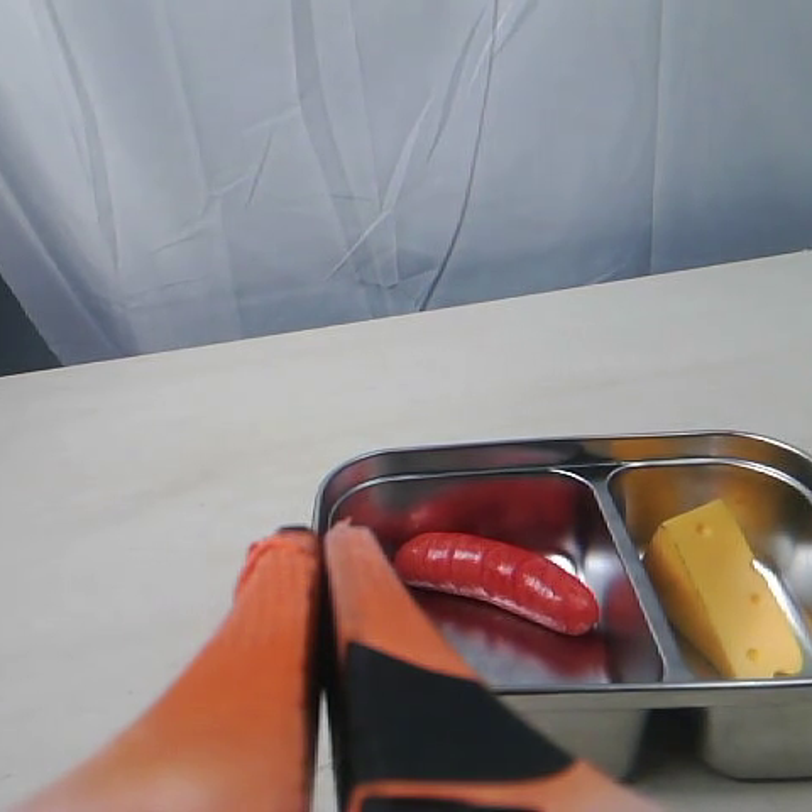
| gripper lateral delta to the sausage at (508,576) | 8.8cm right |
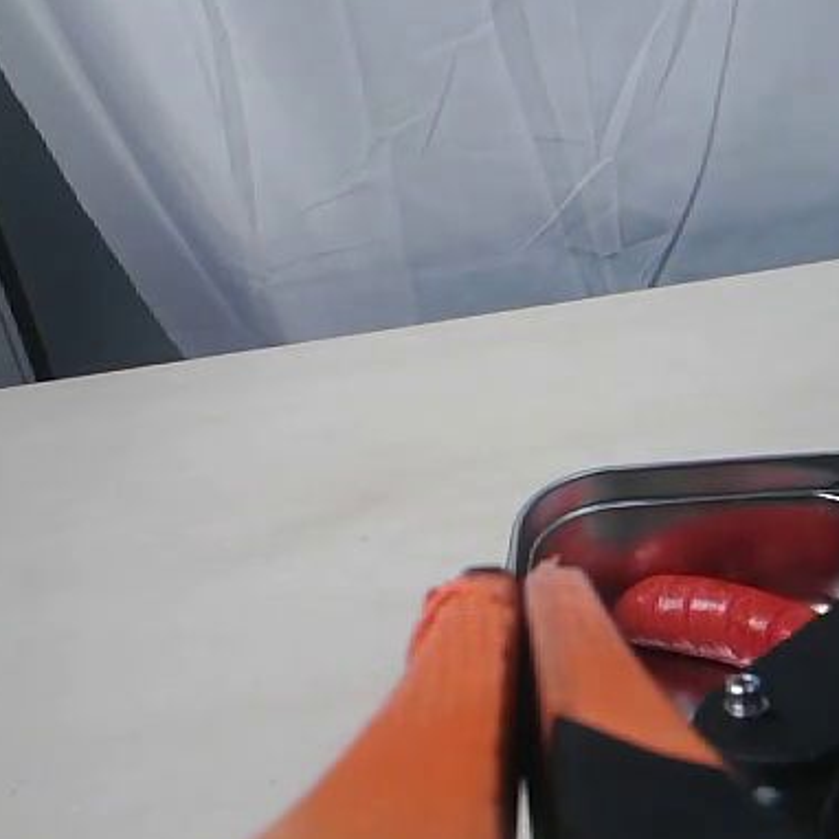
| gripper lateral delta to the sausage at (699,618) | 6.8cm right |
